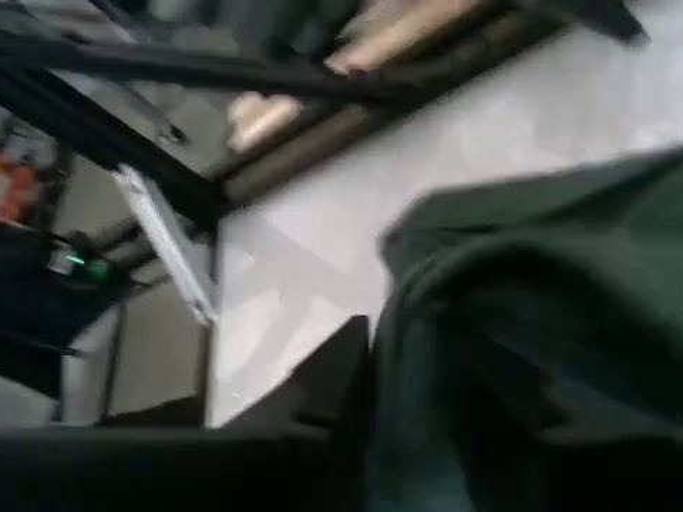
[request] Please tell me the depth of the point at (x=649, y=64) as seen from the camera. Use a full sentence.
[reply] From where the picture was taken, the point at (x=649, y=64) is about 29.8 cm away.
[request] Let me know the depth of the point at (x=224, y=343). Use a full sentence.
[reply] Judging by eye, the point at (x=224, y=343) is 40.9 cm from the camera.
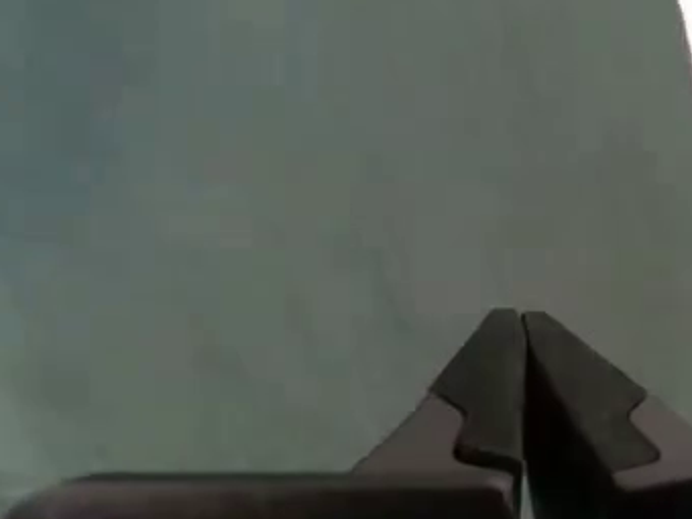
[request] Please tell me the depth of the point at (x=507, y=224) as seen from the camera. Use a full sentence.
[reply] From where the picture was taken, the point at (x=507, y=224) is about 15.1 cm away.
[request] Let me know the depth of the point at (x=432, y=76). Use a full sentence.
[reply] Judging by eye, the point at (x=432, y=76) is 15.0 cm from the camera.
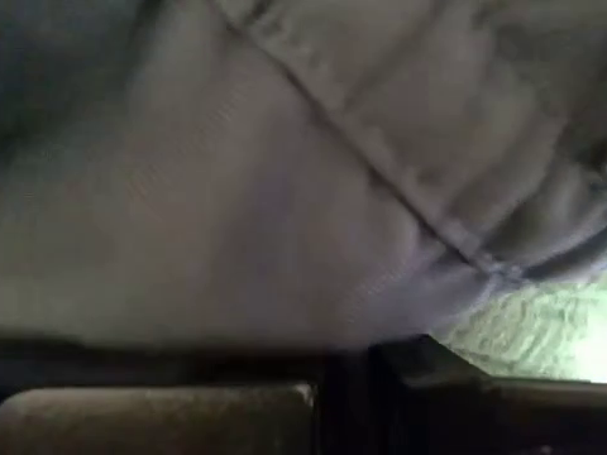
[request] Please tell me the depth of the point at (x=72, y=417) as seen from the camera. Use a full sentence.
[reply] From where the picture was taken, the point at (x=72, y=417) is about 3.4 cm away.
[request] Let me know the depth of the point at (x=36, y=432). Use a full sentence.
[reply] Judging by eye, the point at (x=36, y=432) is 3.4 cm from the camera.
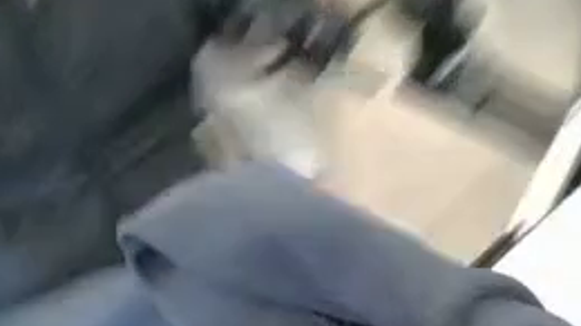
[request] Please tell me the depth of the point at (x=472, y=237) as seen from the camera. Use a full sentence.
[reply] From where the picture was taken, the point at (x=472, y=237) is about 79.1 cm away.
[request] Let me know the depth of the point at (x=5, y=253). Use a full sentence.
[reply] Judging by eye, the point at (x=5, y=253) is 82.9 cm from the camera.
